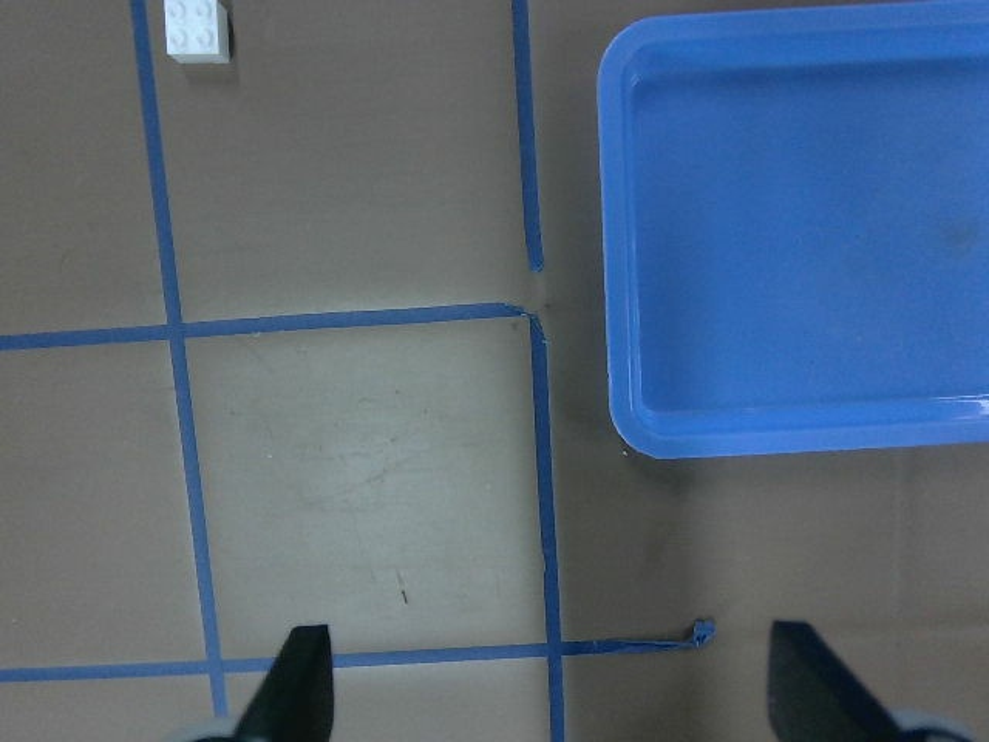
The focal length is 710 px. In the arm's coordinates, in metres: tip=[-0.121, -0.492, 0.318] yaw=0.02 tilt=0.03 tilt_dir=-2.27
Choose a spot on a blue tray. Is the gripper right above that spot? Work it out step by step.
Blue tray: pixel (795, 155)
Going straight down, the gripper lands at: (525, 397)
Gap right in the picture ~ 0.173 m
Gap up in the picture ~ 0.157 m
Picture right, in the arm's axes = (cos(yaw), sin(yaw)) = (cos(0.02), sin(0.02)) = (1.000, 0.020)
Picture up, in the arm's axes = (-sin(yaw), cos(yaw)) = (-0.020, 1.000)
Move = gap right * picture right + gap up * picture up = 0.173 * (1.000, 0.020) + 0.157 * (-0.020, 1.000) = (0.170, 0.160) m
Goal = tip + move = (-0.121, -0.492) + (0.170, 0.160) = (0.049, -0.332) m
Length of the move = sqrt(0.170**2 + 0.160**2) = 0.233 m
Lined up (within 0.02 m)? 0.233 >= 0.02, so no
